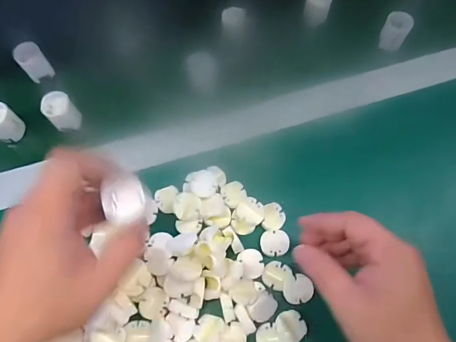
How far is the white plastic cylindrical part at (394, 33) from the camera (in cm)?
43.4
